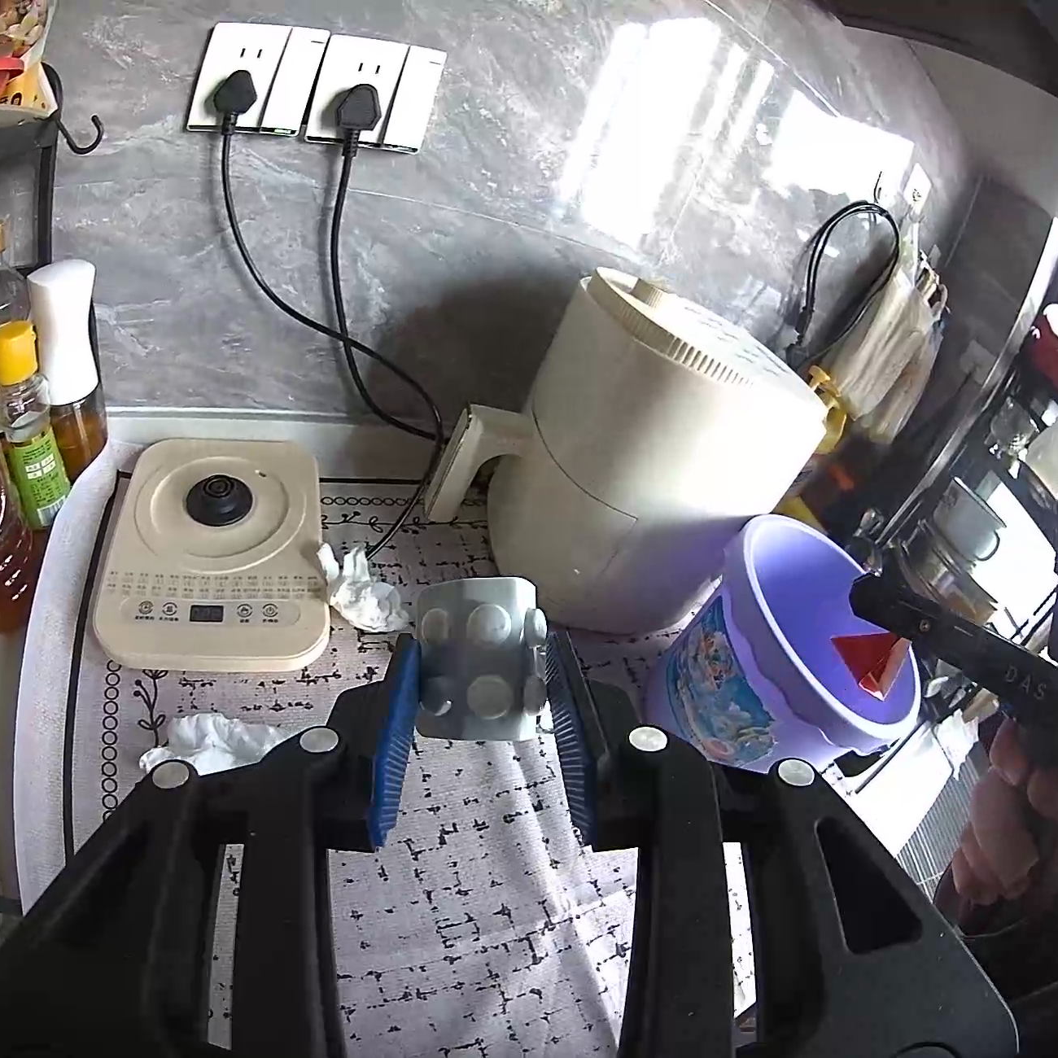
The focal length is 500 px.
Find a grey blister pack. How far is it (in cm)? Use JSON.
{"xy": [480, 671], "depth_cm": 11.8}
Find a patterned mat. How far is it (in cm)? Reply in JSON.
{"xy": [480, 878], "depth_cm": 25.0}
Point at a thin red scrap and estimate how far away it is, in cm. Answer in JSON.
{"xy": [867, 662], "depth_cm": 17.2}
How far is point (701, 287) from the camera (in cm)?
45.8
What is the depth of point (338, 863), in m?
0.233
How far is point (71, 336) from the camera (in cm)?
25.1
